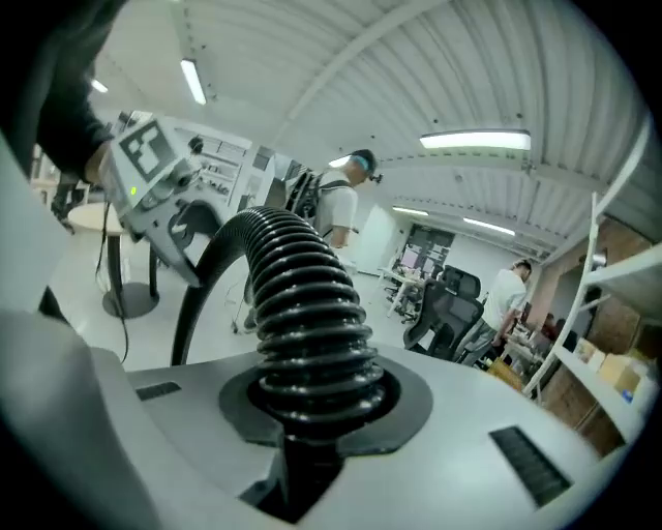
Point (367,119) — depth in metres? Just the number.
1.90
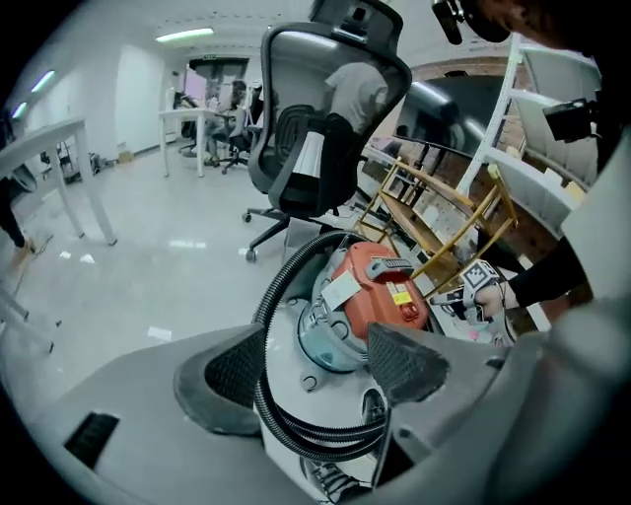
Point (406,307) — depth in metres? Just the number.
0.28
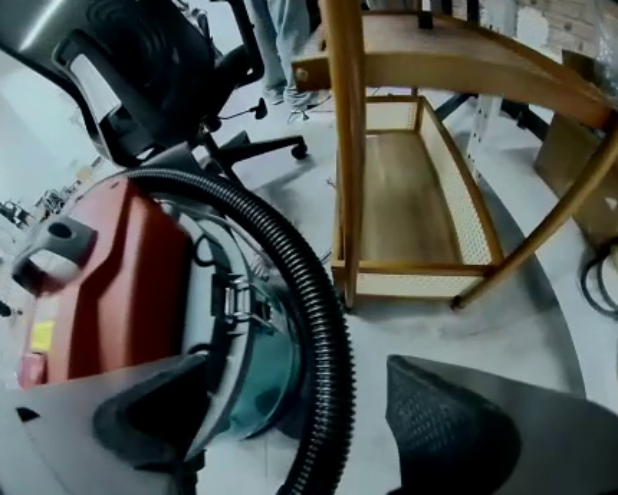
Point (161,134) — depth in metres? Just the number.
0.41
